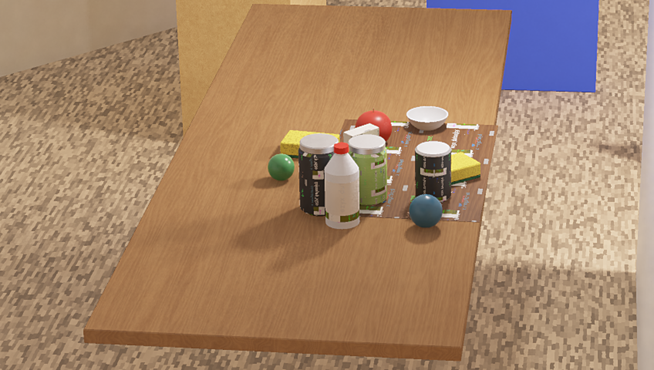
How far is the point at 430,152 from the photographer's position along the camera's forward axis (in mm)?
3956

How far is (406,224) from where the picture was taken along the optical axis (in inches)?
153.74

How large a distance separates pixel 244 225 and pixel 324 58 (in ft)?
3.150

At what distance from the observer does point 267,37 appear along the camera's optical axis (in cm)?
492.4

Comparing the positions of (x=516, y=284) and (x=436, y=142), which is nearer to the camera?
(x=436, y=142)

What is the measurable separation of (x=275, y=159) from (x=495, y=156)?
211.3 centimetres

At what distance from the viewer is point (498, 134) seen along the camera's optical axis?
6.259 metres

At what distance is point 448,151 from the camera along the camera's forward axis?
3962mm

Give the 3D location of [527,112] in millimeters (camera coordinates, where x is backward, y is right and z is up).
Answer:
(-6420, 658, 237)

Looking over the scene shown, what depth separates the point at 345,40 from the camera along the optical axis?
489.2 centimetres

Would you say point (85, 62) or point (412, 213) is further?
point (85, 62)

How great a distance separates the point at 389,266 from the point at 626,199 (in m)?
2.193

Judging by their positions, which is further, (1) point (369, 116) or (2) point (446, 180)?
(1) point (369, 116)

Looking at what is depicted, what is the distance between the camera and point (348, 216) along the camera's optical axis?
12.733ft

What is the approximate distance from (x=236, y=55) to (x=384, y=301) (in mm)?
1358

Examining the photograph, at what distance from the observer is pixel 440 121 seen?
4319mm

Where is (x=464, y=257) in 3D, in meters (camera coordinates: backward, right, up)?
(-3.764, 0.265, -0.140)
